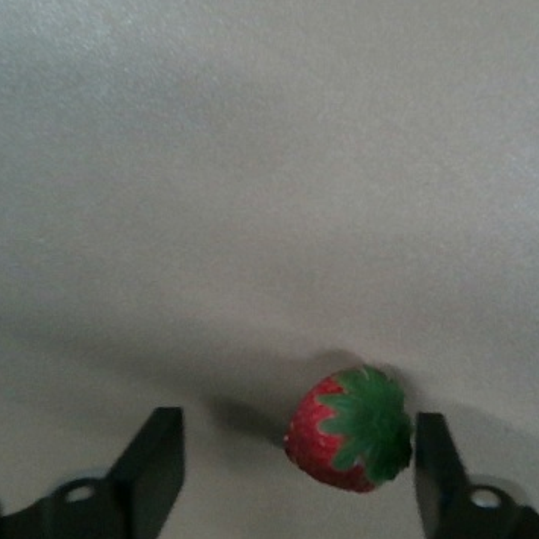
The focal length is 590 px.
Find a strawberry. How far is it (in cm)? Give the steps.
Pixel: (349, 431)
Opposite edges: (300, 401), (410, 456)
Apparent span = sqrt((410 - 300)**2 + (456 - 401)**2) = 123 px
Physical span ~ 3.1 cm
Depth = focal length * physical span / apparent span = 590 * 3.1 / 123 = 14.9 cm
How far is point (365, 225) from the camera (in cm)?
15.7
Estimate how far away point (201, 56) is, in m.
0.152
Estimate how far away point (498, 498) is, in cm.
11.2
